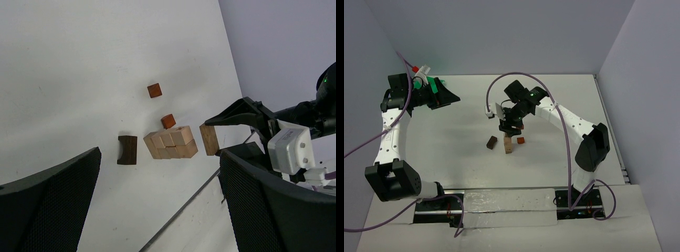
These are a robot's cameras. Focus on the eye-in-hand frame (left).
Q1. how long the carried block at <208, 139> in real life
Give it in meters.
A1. roughly 0.057 m

